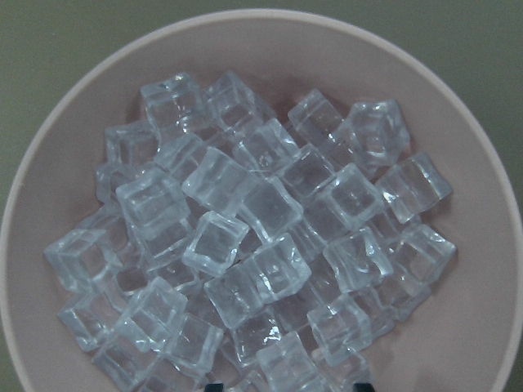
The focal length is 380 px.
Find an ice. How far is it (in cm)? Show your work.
Position in the image: (411, 185)
Opposite edges: (388, 202), (436, 171)
Size in the image = sqrt((436 - 388)^2 + (202 - 171)^2) = 57 px
True size ≈ 2.5 cm
Depth = focal length * true size / size in the image = 380 * 2.5 / 57 = 16.7 cm
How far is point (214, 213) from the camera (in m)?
0.174
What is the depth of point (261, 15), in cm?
14.3
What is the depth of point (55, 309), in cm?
16.0
